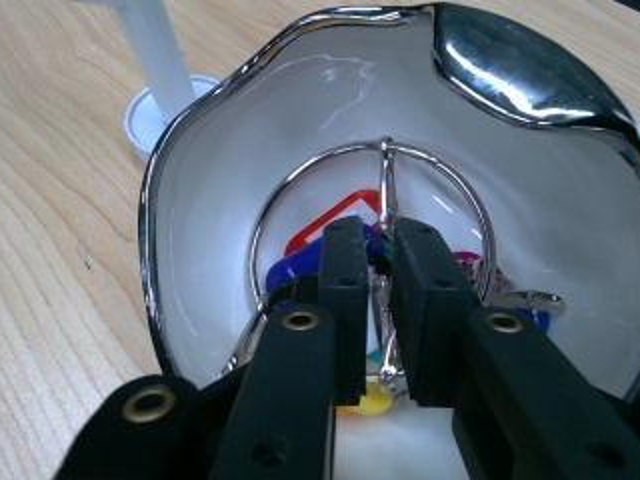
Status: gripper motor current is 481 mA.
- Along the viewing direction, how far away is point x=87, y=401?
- 175 mm.
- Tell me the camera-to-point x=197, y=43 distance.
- 277 mm.
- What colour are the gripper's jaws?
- The gripper's jaws are black.
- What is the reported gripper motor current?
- The reported gripper motor current is 481 mA.
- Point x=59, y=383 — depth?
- 179 mm.
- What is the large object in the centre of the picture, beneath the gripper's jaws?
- A bowl with a metallic rim
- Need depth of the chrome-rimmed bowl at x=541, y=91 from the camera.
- 84 mm.
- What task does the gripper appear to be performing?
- Grasping an item in a bowl
